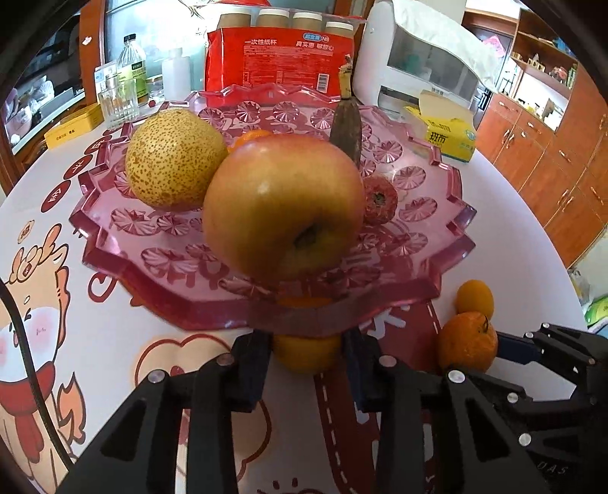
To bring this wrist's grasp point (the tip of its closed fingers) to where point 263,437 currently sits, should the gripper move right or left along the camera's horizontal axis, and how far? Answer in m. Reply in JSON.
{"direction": "left", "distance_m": 0.020}

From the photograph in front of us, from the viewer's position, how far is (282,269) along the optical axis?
0.280 feet

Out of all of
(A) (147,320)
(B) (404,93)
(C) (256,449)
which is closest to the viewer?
(C) (256,449)

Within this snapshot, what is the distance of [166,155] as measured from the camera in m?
0.090

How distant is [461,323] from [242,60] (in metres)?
0.454

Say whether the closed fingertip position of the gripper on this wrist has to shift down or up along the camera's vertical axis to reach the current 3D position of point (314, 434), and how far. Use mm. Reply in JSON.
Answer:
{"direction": "down", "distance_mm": 58}

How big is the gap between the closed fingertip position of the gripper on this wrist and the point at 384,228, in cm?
8.1

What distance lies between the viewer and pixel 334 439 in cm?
9.6

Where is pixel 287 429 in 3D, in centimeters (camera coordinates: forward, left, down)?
(9.8, 0.8, 8.9)

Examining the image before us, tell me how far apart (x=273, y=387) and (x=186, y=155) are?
0.126m

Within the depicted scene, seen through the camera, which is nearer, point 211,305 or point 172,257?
point 211,305

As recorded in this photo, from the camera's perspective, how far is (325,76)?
1.138ft

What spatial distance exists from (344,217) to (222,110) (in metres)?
0.216

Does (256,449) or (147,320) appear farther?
(147,320)

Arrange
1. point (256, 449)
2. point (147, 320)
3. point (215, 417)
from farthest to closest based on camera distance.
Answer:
1. point (147, 320)
2. point (256, 449)
3. point (215, 417)

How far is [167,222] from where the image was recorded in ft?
0.436

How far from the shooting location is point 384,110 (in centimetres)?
38.0

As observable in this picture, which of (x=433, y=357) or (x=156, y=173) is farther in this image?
(x=433, y=357)

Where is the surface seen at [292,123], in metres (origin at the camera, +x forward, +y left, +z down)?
(0.232, 0.012, -0.151)

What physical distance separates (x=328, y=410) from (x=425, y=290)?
8.3cm

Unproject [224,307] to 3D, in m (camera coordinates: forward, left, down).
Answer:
(0.064, 0.022, 0.014)

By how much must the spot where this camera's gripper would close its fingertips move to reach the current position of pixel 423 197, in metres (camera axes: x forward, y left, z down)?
(0.019, -0.089, -0.079)

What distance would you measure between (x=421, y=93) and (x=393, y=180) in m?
0.309

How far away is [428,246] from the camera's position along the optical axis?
0.105 meters

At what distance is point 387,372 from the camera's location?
0.230ft

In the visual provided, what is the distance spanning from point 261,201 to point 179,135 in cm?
6.9

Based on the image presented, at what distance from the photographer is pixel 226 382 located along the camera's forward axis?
0.229ft
